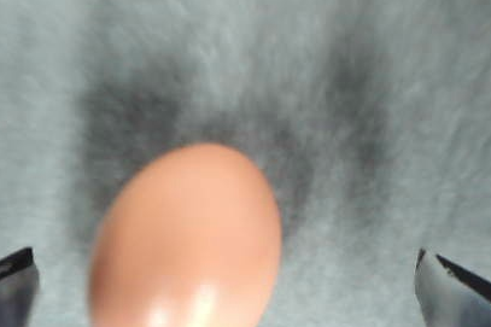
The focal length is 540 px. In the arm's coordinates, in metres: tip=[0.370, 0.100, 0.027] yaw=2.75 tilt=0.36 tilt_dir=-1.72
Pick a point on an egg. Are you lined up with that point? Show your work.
Egg: at (186, 263)
Going straight down, the gripper lands at: (228, 262)
Error right in the picture ≈ -0.008 m
Error up in the picture ≈ 0.003 m
Picture right, in the arm's axes = (cos(yaw), sin(yaw)) = (cos(2.75), sin(2.75)) = (-0.924, 0.382)
Picture up, in the arm's axes = (-sin(yaw), cos(yaw)) = (-0.382, -0.924)
Move = error right × picture right + error up × picture up = -0.008 × (-0.924, 0.382) + 0.003 × (-0.382, -0.924) = (0.006, -0.006) m
Goal = tip + move = (0.370, 0.100) + (0.006, -0.006) = (0.376, 0.094) m
Distance to move = √(0.006² + (-0.006)²) = 0.008 m
Lined up (within 0.02 m)? 0.008 < 0.02, so yes
